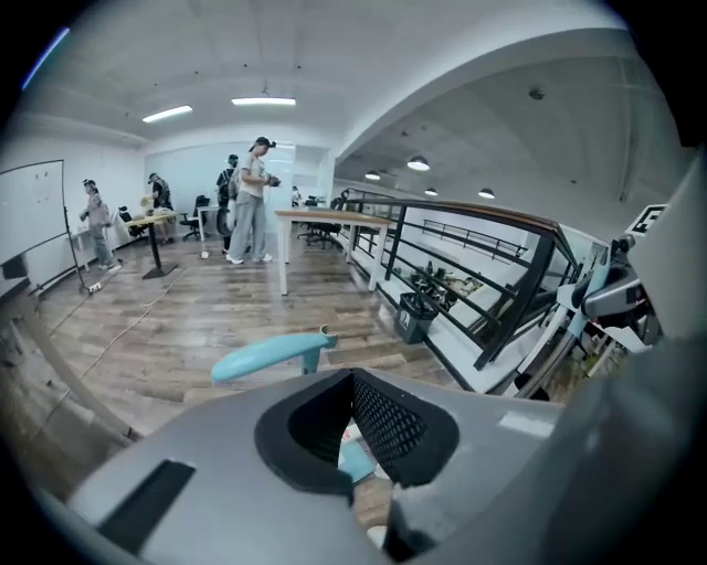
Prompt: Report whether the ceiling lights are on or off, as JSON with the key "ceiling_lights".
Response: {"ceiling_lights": "on"}

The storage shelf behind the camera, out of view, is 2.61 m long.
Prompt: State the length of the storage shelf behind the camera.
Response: The storage shelf behind the camera is 2.61 m long.

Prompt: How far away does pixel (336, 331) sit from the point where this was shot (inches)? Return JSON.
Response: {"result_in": 46.2}

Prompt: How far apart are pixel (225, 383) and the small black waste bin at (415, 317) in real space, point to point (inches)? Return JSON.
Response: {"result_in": 46.0}

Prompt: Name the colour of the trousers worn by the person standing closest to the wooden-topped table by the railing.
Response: The trousers are light grey.

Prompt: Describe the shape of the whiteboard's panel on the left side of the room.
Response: The whiteboard's panel is rectangular.

